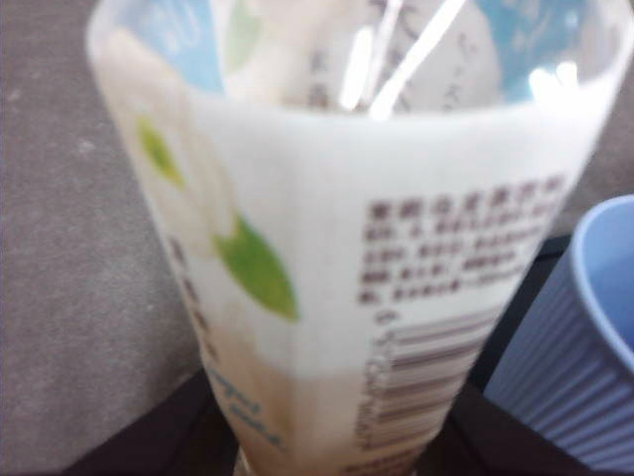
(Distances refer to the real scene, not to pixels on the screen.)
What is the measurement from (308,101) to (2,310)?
0.21 m

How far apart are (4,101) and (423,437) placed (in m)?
0.40

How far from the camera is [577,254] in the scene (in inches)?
5.23

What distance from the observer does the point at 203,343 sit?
7.7 cm

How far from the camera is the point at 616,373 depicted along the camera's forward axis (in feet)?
0.40

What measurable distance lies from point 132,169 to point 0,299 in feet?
0.38

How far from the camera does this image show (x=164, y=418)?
82 millimetres

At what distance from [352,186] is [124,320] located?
0.22 m

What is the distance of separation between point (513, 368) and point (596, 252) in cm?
5.5

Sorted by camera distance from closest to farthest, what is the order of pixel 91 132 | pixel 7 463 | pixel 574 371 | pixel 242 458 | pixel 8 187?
1. pixel 242 458
2. pixel 574 371
3. pixel 7 463
4. pixel 8 187
5. pixel 91 132

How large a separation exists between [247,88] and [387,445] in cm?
8.0

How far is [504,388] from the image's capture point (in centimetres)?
19.1

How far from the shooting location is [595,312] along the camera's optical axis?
123 millimetres

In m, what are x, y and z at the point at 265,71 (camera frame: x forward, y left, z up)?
(0.108, 0.012, 0.040)

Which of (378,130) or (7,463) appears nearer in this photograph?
(378,130)

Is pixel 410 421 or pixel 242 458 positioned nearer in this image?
pixel 410 421

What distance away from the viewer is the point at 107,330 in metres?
0.24

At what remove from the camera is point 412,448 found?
80 mm

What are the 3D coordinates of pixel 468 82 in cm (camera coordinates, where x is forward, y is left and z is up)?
(10.3, -3.4, 3.5)

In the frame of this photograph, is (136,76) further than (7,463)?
No

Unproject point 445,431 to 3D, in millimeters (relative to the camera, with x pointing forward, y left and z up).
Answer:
(82, -23, -35)

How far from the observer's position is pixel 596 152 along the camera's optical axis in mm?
368

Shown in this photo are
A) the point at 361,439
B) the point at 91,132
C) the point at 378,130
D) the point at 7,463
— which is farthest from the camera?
the point at 91,132
